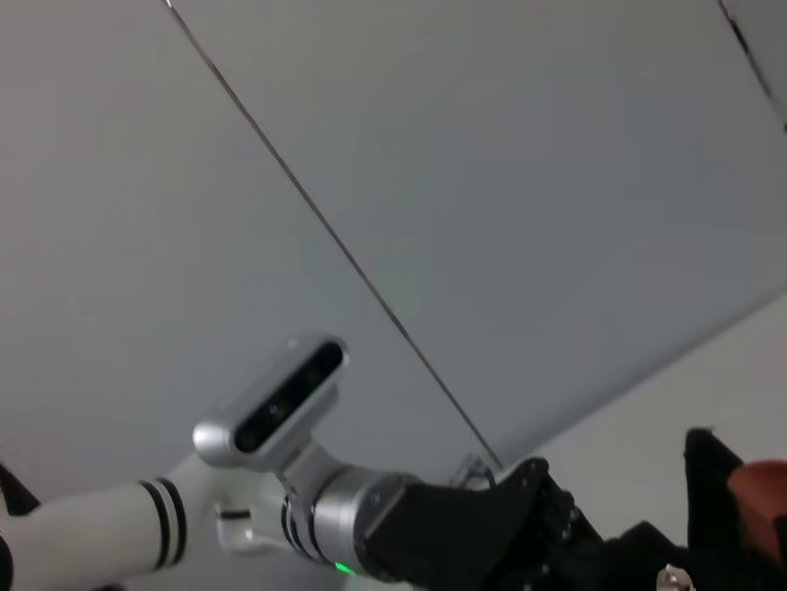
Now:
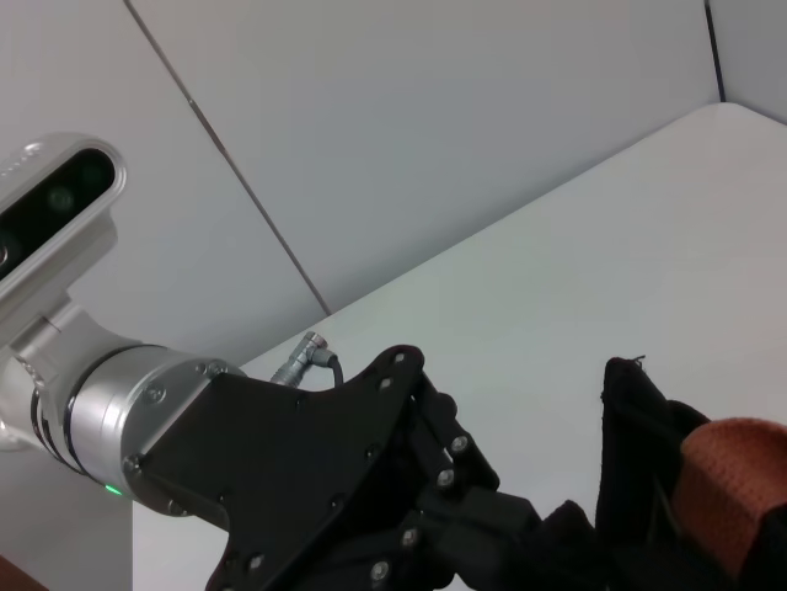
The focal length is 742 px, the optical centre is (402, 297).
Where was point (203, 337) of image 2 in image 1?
hidden
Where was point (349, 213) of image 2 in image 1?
[509, 379]
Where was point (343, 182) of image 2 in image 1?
[501, 354]
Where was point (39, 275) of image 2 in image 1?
[296, 419]
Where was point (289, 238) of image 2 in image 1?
[461, 404]
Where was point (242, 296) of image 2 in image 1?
[426, 458]
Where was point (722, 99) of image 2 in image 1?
out of view
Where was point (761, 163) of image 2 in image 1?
out of view
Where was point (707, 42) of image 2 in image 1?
out of view
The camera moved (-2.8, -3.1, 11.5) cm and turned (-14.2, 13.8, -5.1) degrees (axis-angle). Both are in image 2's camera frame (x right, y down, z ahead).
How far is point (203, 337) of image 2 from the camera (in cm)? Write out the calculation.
In image 1: hidden, so can't triangulate
Depth by eye ≈ 64.8 cm
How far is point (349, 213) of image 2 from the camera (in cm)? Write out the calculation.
In image 1: (509, 379)
Lens distortion: small
Corrected for the turn = (509, 379) rotated by (14.2, -13.8, 5.1) degrees = (329, 195)
Parallax in x = 329 - 349 = -20 px
Pixels from centre = 329 - 402 = -73 px
Depth = (focal length × move right - pixels from centre × move ahead) / parallax = (742 × (-2.8) - (-73) × 11.5) / (-20) = (-2077.6 - (-839.5)) / (-20) = -1238.1 / (-20) = 61.9 cm
